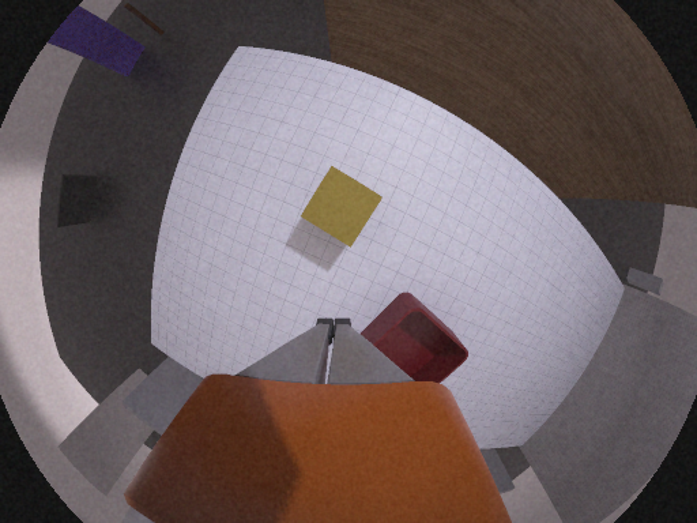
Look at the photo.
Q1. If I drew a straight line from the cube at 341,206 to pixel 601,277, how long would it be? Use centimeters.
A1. 62cm

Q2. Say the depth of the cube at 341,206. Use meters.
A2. 0.23m

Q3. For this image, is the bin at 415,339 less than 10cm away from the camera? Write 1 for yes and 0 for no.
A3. 0

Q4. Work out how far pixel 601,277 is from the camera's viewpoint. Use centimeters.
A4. 31cm

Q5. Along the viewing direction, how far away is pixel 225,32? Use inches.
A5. 34in

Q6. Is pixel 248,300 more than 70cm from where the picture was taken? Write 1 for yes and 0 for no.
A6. 0

